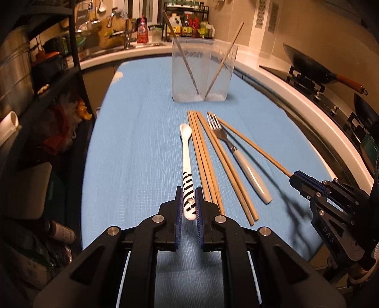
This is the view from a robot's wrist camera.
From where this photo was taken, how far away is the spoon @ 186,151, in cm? 22.1 centimetres
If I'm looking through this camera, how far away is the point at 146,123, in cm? 27.2 centimetres
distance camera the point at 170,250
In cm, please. 6.3 centimetres
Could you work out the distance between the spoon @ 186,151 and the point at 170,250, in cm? 16.7 centimetres
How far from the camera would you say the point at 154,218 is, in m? 0.076 metres
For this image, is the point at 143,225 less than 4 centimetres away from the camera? No
